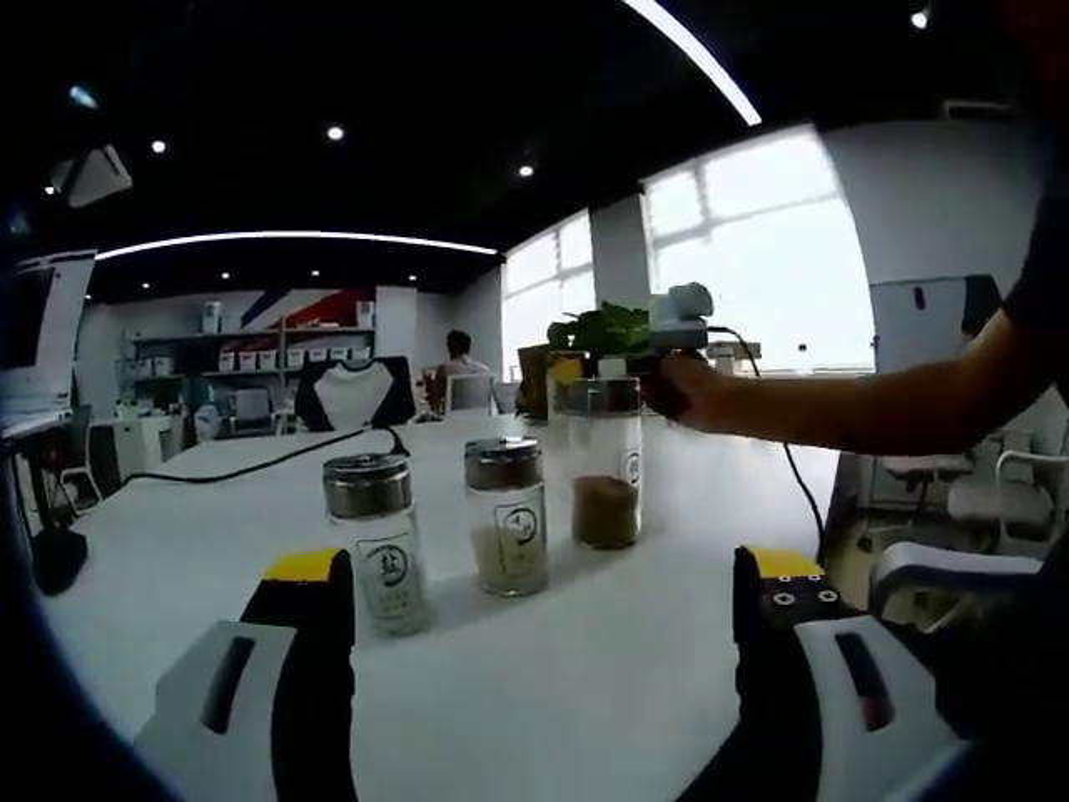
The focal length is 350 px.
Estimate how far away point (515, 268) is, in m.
4.32
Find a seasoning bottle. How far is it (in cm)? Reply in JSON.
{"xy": [503, 466], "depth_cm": 18.0}
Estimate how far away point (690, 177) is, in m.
2.30
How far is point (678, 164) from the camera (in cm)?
230.3
